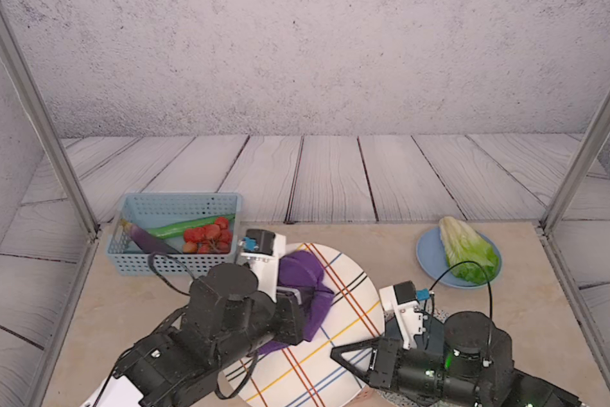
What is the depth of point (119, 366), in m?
0.488
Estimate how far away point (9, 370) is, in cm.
92.5
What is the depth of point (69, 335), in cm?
104.1
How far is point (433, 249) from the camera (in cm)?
116.3
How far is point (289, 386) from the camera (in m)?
0.687
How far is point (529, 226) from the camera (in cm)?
124.5
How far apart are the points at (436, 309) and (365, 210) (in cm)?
32.6
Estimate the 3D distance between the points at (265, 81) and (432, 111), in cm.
36.1
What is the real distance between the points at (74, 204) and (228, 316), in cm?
85.1
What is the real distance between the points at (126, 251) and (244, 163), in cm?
35.9
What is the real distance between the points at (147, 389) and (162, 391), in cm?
2.3
